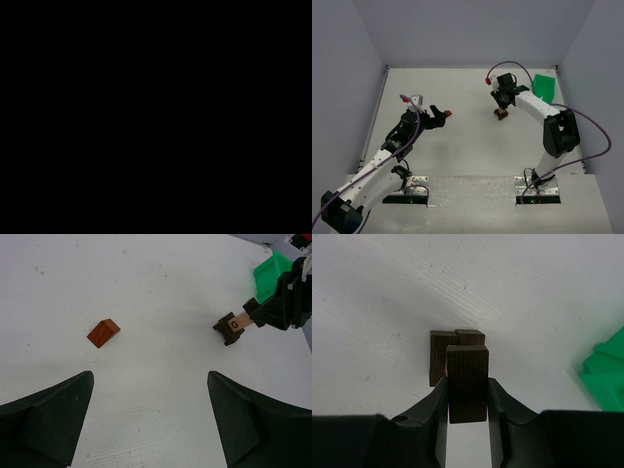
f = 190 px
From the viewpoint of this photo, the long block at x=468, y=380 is 130mm away.
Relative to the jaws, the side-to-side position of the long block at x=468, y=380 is 1mm to the left.
